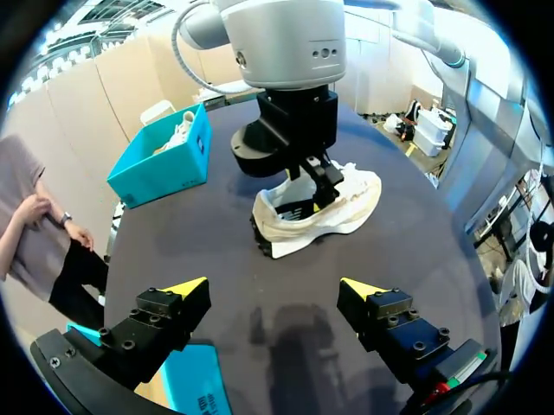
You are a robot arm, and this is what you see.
Order the spot at pixel (169, 99) and the spot at pixel (185, 274) by distance to the camera: which is closest? Answer: spot at pixel (185, 274)
distance camera the spot at pixel (123, 162)
I need it in feet. Answer: 1.5
Is the spot at pixel (321, 175) or is the spot at pixel (171, 102) the farther one from the camera? Answer: spot at pixel (171, 102)
Depth of the spot at pixel (389, 83) from the viewer, in feet? Answer: 5.7
what depth is the spot at pixel (210, 64) at
I need it in feet. Answer: 5.3
Straight-line distance, the spot at pixel (210, 64) to the spot at pixel (185, 274), in feet? Answer: 7.9
The spot at pixel (123, 162) to the spot at pixel (389, 83), how far, in feet? Answer: 9.8
